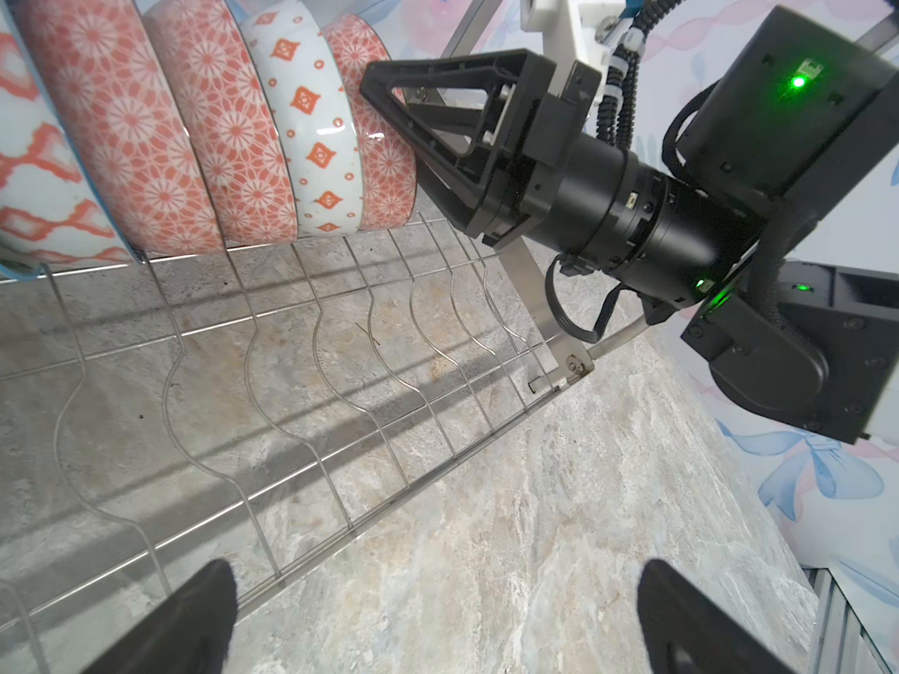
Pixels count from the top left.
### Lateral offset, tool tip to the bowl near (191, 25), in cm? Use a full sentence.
Measured left/right from the fingertips, the bowl near (191, 25) sits 10.0cm left.

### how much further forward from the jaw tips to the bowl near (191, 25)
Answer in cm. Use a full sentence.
The fingertips would draw even with the bowl near (191, 25) after a forward move of 14.7cm.

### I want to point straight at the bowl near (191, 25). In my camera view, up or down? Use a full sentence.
Seen from the hand camera, aiming at the bowl near (191, 25) calls for a shift up.

